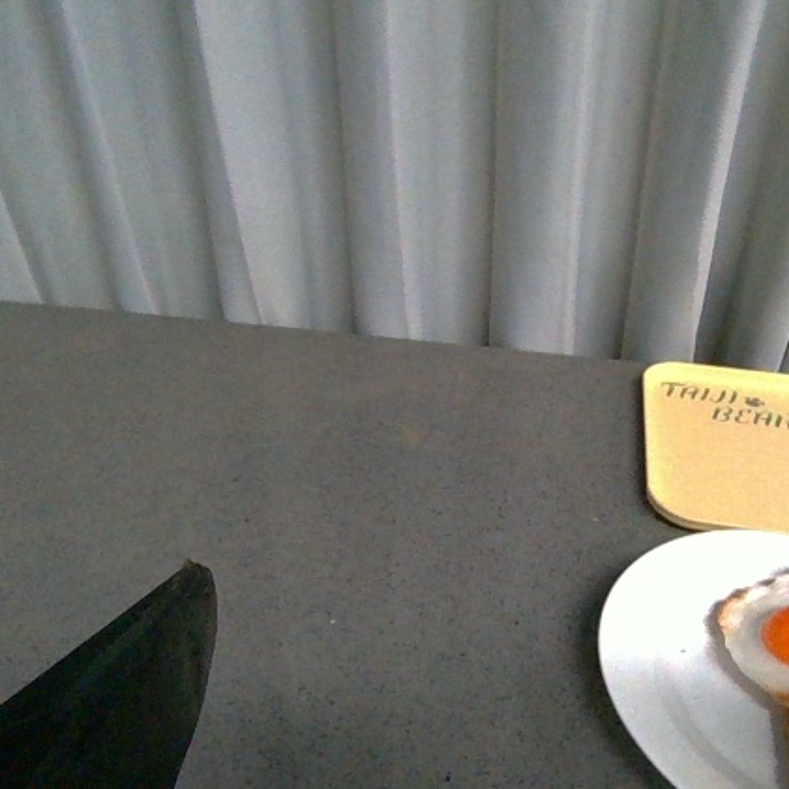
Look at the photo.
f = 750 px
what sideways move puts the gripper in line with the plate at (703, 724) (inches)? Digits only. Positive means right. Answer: 4.6
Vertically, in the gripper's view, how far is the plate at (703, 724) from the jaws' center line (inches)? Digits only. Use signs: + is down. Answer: 9.2
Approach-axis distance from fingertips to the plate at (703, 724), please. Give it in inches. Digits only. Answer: 6.5
